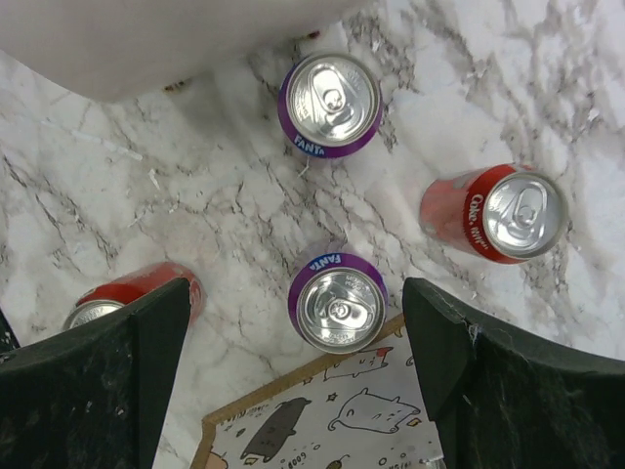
Prompt: Tell me how far into the scene the purple Fanta can at x=339, y=308 sits, measured from the camera. Answer in m. No need to be exact. Tell me briefly.
Response: Maybe 0.23 meters.

Prompt: Give me the range from the camera to the tan canvas bag at x=293, y=379. Answer in m. No need to be exact. Tell me briefly.
Response: Roughly 0.35 meters.

Prompt: Given point x=160, y=386 and point x=582, y=308, return the one farther from the camera. Tell me briefly.
Response: I think point x=582, y=308.

Prompt: I want to know how far point x=275, y=57 is from the camera. Answer in m. No need to be exact. Tell me briefly.
Response: About 0.33 meters.

Prompt: How far does point x=464, y=298 lie from the point of view of this shot in m? No need to be exact. Tell me briefly.
Response: Close to 0.35 meters.

